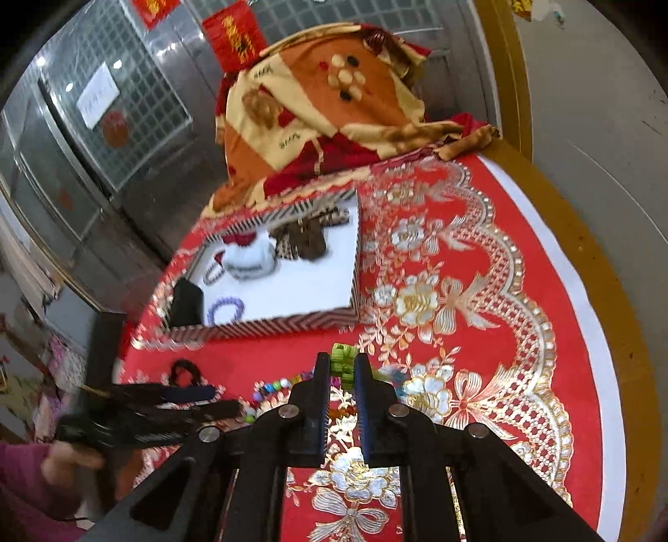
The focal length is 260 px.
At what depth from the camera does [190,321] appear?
348 millimetres

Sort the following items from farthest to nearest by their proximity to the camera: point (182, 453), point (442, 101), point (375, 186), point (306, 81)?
point (442, 101)
point (306, 81)
point (375, 186)
point (182, 453)

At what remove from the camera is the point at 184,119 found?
2.063ft

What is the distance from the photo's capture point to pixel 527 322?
0.201m

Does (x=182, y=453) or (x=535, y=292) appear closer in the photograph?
(x=182, y=453)

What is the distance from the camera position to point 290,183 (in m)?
0.538

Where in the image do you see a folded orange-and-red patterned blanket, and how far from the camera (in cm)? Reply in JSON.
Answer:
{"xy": [317, 117], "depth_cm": 49.1}

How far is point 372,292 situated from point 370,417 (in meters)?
0.222

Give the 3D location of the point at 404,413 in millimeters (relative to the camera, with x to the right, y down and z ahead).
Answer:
(22, 39, 76)

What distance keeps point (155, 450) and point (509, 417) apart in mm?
435

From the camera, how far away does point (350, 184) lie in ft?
1.535

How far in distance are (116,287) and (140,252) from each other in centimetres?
81.8

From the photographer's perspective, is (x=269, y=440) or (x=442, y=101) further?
(x=442, y=101)

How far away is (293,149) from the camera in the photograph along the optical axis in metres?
0.556

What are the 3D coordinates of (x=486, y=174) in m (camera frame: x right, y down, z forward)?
(0.256, -0.207, 0.351)

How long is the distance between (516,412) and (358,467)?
0.142m

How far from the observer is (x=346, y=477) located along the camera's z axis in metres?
0.181

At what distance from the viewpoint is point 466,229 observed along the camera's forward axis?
297 mm
